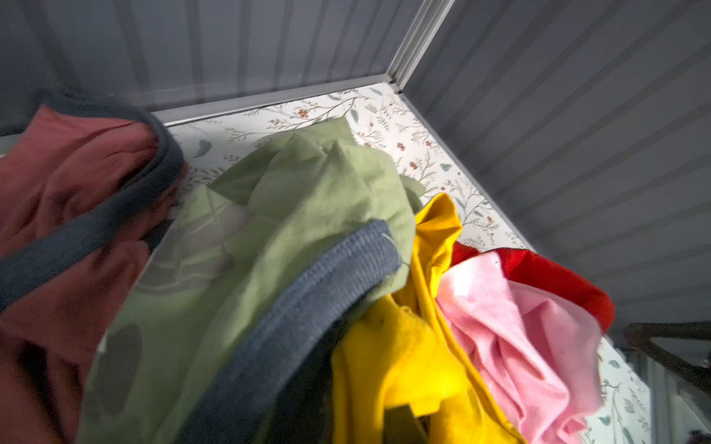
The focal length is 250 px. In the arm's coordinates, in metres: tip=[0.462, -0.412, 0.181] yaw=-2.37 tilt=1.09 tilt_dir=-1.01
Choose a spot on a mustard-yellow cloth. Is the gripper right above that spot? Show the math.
Mustard-yellow cloth: pixel (398, 359)
Going straight down, the gripper lands at: (353, 365)
Gap right in the image ≈ 0.000 m
Gap up in the image ≈ -0.001 m
Image right, in the arm's axes = (cos(yaw), sin(yaw)) = (cos(-2.37), sin(-2.37)) = (-0.717, -0.697)
Image up, in the arm's axes = (-sin(yaw), cos(yaw)) = (0.697, -0.717)
Move = gap right × image right + gap up × image up = 0.000 × (-0.717, -0.697) + (-0.001) × (0.697, -0.717) = (-0.001, 0.001) m
Goal = tip + move = (0.462, -0.412) + (-0.001, 0.001) = (0.461, -0.411) m
Distance to move = √((-0.001)² + 0.001²) = 0.001 m
Lined up (within 0.02 m)? 0.001 < 0.02, so yes
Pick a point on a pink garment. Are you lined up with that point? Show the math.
Pink garment: pixel (551, 381)
Going straight down, the gripper lands at: (353, 365)
Gap right in the image ≈ 0.165 m
Gap up in the image ≈ -0.003 m
Image right, in the arm's axes = (cos(yaw), sin(yaw)) = (cos(-2.37), sin(-2.37)) = (-0.717, -0.697)
Image up, in the arm's axes = (-sin(yaw), cos(yaw)) = (0.697, -0.717)
Move = gap right × image right + gap up × image up = 0.165 × (-0.717, -0.697) + (-0.003) × (0.697, -0.717) = (-0.120, -0.113) m
Goal = tip + move = (0.462, -0.412) + (-0.120, -0.113) = (0.342, -0.525) m
Distance to move = √((-0.120)² + (-0.113)²) = 0.165 m
Lined up (within 0.02 m)? 0.165 ≥ 0.02, so no
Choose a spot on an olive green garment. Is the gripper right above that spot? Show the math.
Olive green garment: pixel (317, 187)
Going straight down, the gripper lands at: (353, 365)
Gap right in the image ≈ -0.025 m
Gap up in the image ≈ 0.053 m
Image right, in the arm's axes = (cos(yaw), sin(yaw)) = (cos(-2.37), sin(-2.37)) = (-0.717, -0.697)
Image up, in the arm's axes = (-sin(yaw), cos(yaw)) = (0.697, -0.717)
Move = gap right × image right + gap up × image up = -0.025 × (-0.717, -0.697) + 0.053 × (0.697, -0.717) = (0.055, -0.021) m
Goal = tip + move = (0.462, -0.412) + (0.055, -0.021) = (0.517, -0.433) m
Distance to move = √(0.055² + (-0.021)²) = 0.059 m
Lined up (within 0.02 m)? 0.059 ≥ 0.02, so no
